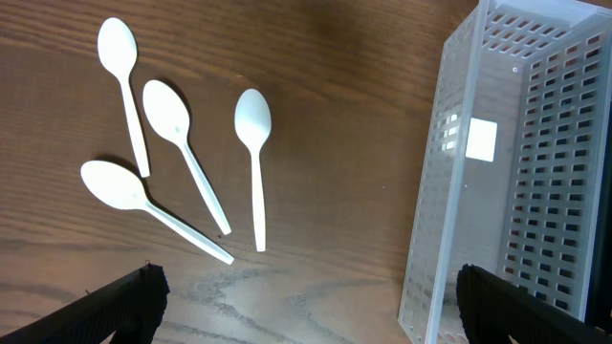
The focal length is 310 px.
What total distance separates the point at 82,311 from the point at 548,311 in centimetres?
9.7

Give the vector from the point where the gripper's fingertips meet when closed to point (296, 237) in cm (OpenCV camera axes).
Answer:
(-1.1, 3.3, 22.8)

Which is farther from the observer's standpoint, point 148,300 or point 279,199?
point 279,199

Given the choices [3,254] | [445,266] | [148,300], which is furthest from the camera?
[3,254]

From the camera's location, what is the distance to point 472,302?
8.6cm

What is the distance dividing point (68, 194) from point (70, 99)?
3.75 inches

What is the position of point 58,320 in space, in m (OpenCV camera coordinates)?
(-0.049, 0.029, 0.061)

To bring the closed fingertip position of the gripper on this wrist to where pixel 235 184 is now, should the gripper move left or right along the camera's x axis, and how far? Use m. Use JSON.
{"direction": "left", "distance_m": 0.074}

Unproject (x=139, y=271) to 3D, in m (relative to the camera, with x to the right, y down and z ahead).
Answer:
(-0.046, 0.027, 0.084)

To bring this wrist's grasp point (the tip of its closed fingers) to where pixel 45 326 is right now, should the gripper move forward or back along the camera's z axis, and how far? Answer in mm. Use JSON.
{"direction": "back", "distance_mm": 36}

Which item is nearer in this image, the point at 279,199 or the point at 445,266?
the point at 445,266

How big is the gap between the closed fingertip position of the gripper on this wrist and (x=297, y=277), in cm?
23.8

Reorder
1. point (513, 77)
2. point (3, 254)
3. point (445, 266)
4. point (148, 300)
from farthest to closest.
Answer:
point (513, 77)
point (3, 254)
point (445, 266)
point (148, 300)

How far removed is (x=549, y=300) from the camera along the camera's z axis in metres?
0.28

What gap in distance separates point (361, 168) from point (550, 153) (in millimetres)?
186

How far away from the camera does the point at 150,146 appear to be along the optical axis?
314 mm

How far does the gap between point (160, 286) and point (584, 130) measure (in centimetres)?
35.2

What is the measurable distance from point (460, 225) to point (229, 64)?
12.04 inches

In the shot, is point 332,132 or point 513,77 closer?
point 332,132

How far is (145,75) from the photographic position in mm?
319

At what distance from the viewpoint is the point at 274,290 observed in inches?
12.53

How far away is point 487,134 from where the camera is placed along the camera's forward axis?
34.9 centimetres

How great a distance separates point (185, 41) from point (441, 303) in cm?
34.8

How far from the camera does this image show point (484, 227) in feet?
1.13

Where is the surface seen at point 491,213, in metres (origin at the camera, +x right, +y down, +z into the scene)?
(0.204, 0.046, 0.345)

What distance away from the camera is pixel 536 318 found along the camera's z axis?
6.3 centimetres

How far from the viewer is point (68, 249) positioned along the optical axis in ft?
0.99
